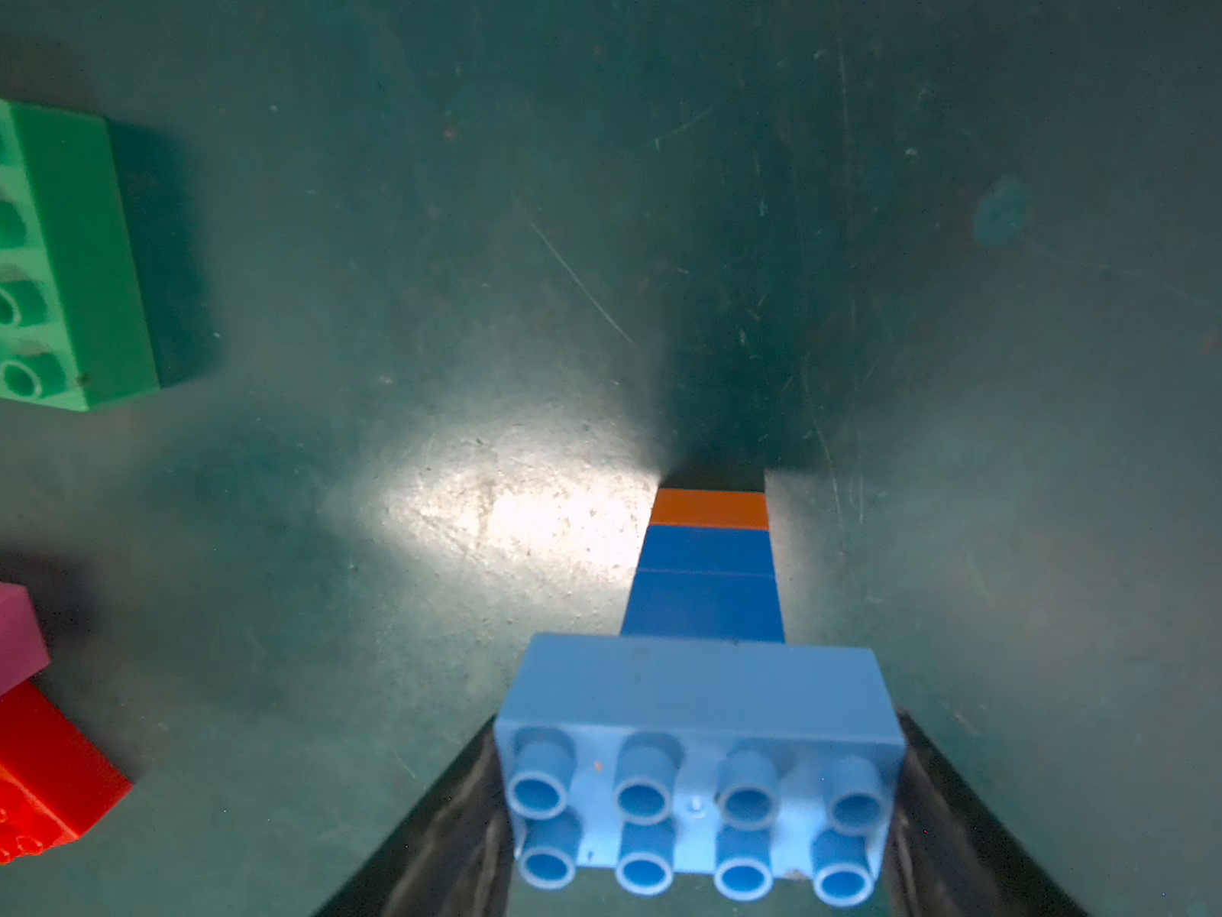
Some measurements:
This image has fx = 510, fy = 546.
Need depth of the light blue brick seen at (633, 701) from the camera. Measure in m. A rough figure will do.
About 0.08 m from the camera.
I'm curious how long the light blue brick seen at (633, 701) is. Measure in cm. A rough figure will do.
Roughly 6 cm.
